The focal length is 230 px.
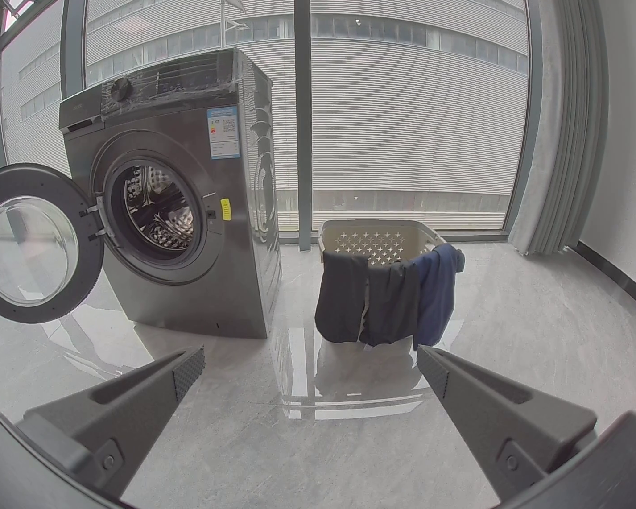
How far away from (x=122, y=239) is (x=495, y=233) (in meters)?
2.037

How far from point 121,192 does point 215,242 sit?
35.0cm

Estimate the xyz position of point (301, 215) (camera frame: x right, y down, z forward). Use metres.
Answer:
(-0.087, -0.205, 1.203)

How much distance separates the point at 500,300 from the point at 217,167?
4.029 ft

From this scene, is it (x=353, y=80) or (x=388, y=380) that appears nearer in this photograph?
(x=388, y=380)

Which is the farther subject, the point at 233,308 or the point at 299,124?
the point at 299,124

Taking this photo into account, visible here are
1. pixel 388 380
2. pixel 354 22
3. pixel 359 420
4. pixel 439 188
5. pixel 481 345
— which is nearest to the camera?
pixel 359 420

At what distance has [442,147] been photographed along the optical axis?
3.887 ft

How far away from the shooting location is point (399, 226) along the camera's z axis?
81.2 cm

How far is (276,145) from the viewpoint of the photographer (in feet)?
3.716

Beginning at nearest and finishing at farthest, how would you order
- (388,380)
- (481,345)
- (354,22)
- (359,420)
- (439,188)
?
(359,420) < (388,380) < (481,345) < (354,22) < (439,188)

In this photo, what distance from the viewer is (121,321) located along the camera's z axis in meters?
0.765

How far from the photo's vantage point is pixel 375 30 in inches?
33.31

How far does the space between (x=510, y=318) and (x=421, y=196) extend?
840 mm

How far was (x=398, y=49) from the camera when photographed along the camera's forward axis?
0.903m

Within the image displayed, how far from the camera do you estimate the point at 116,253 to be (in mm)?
592

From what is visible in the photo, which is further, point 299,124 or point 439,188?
point 439,188

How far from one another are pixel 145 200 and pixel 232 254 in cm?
41.8

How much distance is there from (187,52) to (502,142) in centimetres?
193.3

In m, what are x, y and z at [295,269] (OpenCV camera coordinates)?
(-0.111, 0.076, 1.155)

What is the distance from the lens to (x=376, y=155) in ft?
3.958

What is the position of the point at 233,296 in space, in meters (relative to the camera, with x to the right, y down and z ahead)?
(-0.245, 0.128, 0.658)

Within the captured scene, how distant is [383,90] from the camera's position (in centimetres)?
102.2
